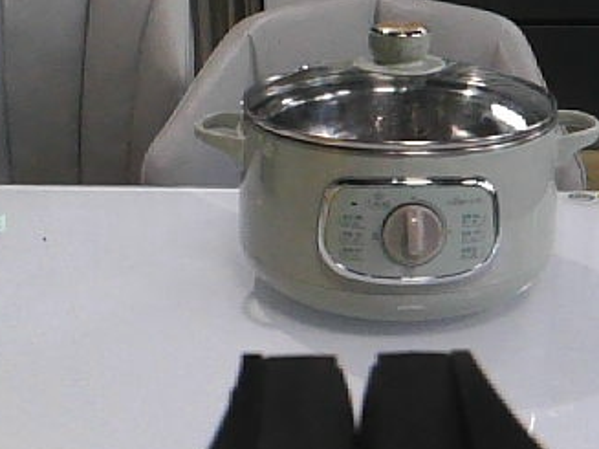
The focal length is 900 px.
1. For this image, is the camera closer to point 121,85 or not, when compared with point 339,145?
No.
2. point 319,380 vs point 519,336, which is further away
Reply in plain English.
Point 519,336 is further away.
3. Of the two, point 10,352 and point 114,167, which is closest to the camera? Reply in plain English.
Point 10,352 sits closer.
4. i need the depth for point 118,87
Reply in plain English.
The depth is 152.2 centimeters.
5. Measure how far point 10,352 and point 121,85 are from each other. Reply in plain English.
Roughly 94.8 centimeters.
6. For the log: distance between point 114,167 and point 319,380? Reply in plain English.
That's roughly 148.0 centimeters.
